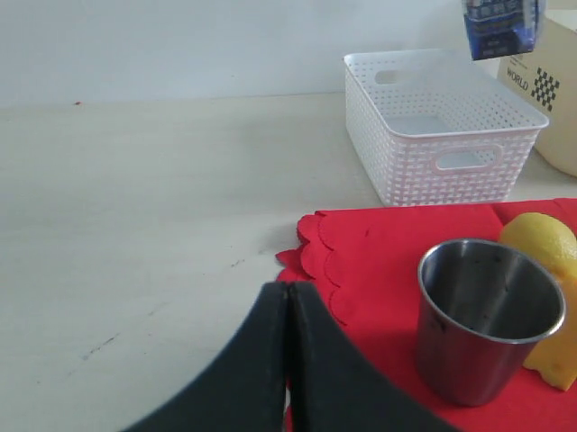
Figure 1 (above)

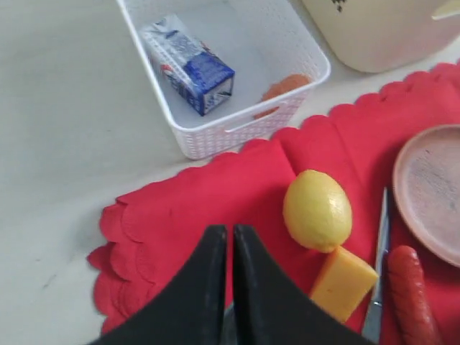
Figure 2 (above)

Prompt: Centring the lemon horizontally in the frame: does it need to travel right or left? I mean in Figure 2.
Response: Left.

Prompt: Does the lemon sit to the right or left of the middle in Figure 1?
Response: Right.

